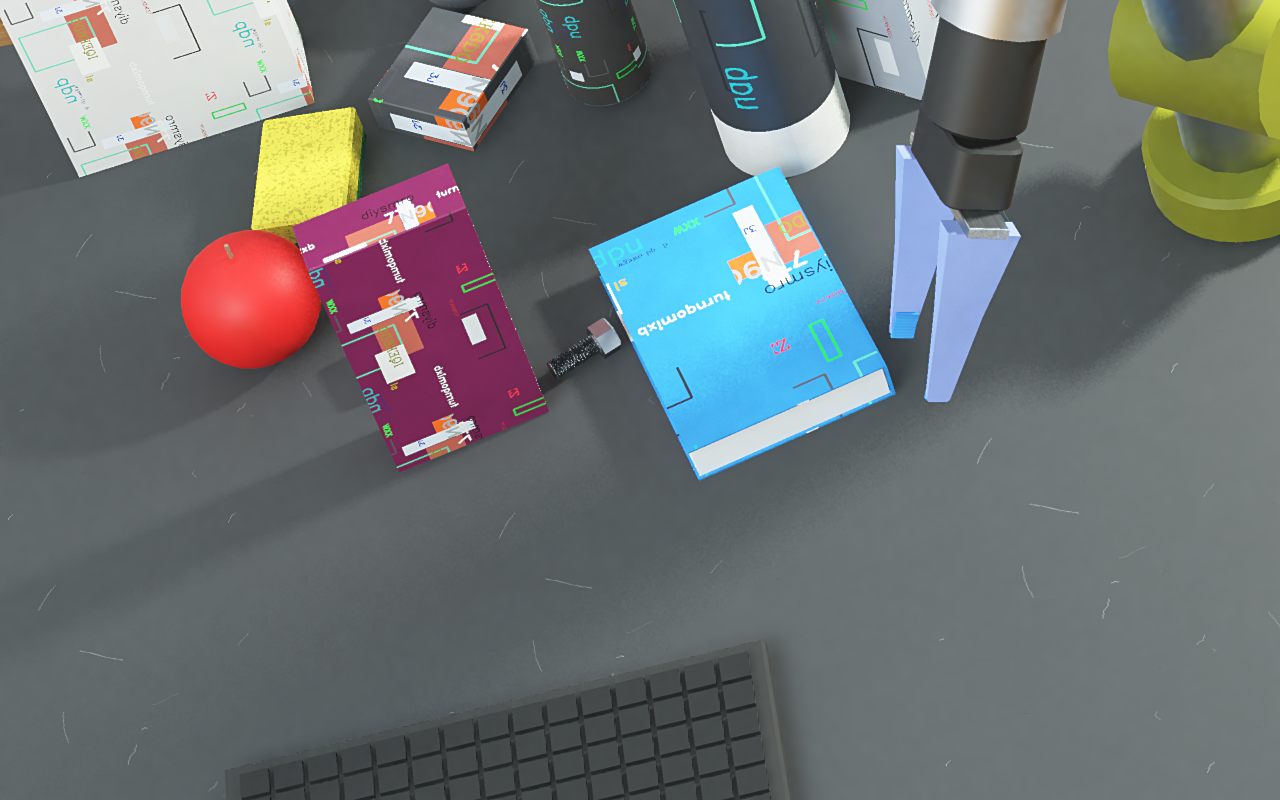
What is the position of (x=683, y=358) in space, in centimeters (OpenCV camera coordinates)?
(2.4, -2.3, 270.7)

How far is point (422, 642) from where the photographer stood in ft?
8.709

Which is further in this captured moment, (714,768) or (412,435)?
(412,435)

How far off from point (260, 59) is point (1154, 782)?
0.770 m

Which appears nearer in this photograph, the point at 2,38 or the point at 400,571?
the point at 400,571

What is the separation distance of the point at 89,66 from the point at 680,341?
42.7cm

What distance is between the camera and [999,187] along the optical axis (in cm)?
236.8

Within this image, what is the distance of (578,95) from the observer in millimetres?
2882

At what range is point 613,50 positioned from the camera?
2.849 metres

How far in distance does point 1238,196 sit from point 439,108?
1.639ft

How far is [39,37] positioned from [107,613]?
36.9cm

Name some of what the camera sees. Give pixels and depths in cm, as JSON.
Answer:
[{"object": "book", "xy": [741, 323], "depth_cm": 271.3}, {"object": "sponge", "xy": [307, 168], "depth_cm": 287.6}]

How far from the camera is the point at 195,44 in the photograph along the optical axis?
289.6 centimetres

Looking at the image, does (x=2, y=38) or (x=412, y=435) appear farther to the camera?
(x=2, y=38)

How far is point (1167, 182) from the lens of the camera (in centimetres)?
268.8

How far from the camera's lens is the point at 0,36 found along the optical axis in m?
4.390

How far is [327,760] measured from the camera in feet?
8.516

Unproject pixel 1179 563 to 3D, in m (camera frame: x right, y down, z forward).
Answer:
(0.285, 0.086, 2.560)
